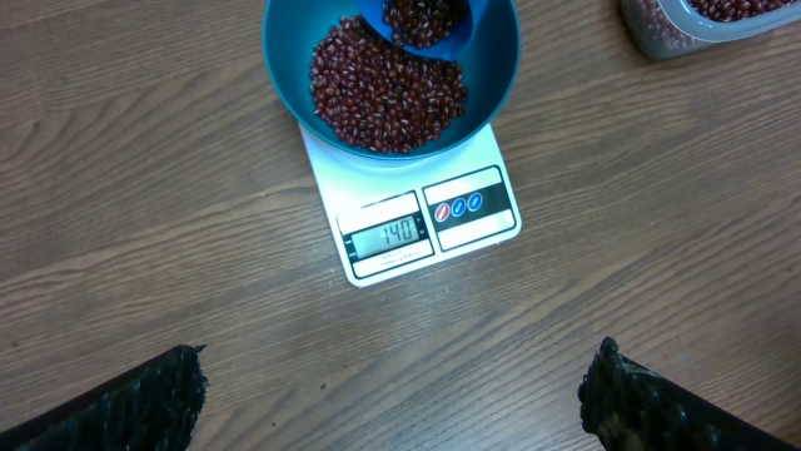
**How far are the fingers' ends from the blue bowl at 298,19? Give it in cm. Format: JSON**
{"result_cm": 27.9}

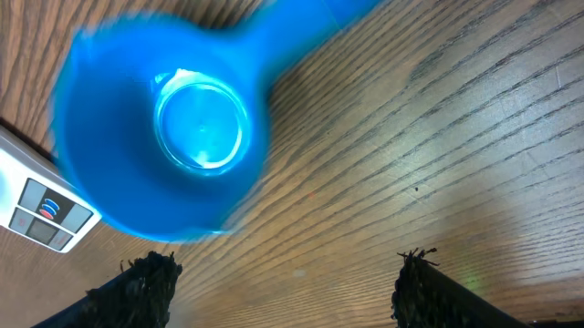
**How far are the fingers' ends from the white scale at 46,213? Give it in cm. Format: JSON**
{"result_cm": 29.4}

